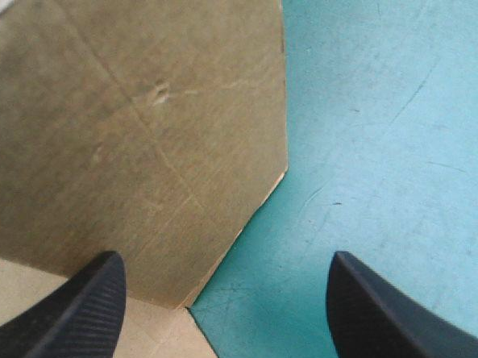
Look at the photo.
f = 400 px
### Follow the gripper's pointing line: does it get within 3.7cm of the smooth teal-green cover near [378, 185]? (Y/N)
N.

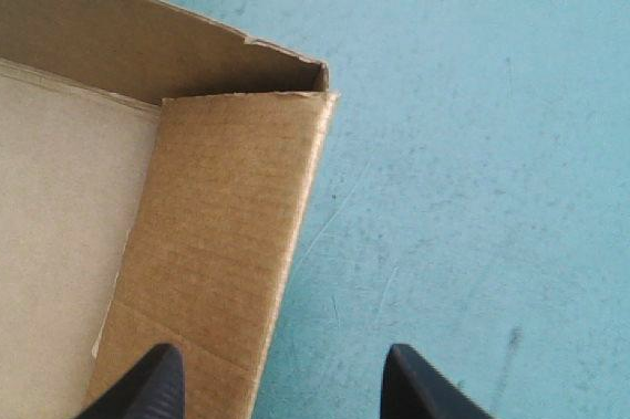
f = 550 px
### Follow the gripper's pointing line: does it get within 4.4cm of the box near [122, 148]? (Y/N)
N.

